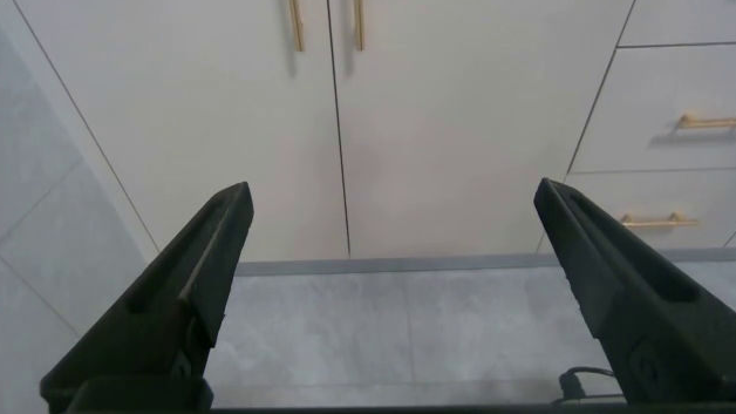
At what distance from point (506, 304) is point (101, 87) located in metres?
0.894

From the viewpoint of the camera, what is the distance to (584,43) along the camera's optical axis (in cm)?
54.6

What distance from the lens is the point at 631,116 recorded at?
0.632 meters

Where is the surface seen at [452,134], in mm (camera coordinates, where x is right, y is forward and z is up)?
(144, 643, 123)

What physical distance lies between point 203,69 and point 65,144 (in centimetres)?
26.3

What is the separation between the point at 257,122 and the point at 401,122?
23.4cm

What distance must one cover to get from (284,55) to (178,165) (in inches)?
10.97

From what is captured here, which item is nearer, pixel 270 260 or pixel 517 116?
pixel 517 116

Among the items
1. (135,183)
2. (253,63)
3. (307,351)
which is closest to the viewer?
(253,63)

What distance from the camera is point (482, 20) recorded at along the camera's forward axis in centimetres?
51.9

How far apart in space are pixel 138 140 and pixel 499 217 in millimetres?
685

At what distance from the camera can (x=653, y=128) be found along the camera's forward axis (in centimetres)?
65.1

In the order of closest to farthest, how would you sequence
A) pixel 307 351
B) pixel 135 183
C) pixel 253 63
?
pixel 253 63
pixel 135 183
pixel 307 351

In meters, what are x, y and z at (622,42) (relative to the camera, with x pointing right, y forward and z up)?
(0.375, 0.548, 0.241)

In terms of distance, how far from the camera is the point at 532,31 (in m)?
0.532

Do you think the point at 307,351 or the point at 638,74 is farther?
the point at 307,351

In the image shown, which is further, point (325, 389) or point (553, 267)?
point (553, 267)

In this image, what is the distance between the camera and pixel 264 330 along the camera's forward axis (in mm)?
852

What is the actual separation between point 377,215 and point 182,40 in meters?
0.446

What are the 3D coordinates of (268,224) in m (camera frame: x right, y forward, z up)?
(-0.200, 0.765, -0.036)

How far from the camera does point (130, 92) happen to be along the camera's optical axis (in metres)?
0.560

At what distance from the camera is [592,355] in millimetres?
792

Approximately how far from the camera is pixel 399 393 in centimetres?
74.8
